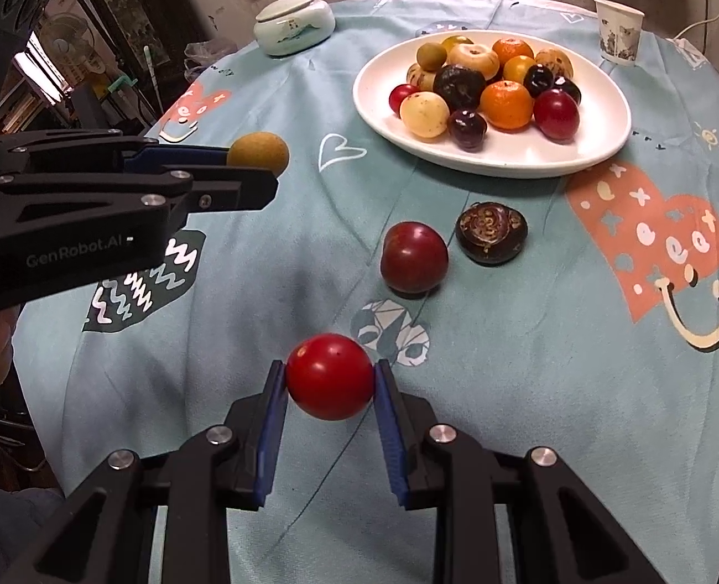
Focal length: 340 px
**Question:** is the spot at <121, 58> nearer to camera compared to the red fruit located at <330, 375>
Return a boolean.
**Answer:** False

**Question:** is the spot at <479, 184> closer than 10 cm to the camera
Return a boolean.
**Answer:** False

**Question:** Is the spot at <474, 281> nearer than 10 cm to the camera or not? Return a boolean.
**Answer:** False

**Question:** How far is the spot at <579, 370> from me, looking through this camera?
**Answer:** Around 15.1 cm.

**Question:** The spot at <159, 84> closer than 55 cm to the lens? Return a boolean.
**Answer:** False

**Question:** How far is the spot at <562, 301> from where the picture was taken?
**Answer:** Around 17.1 cm.

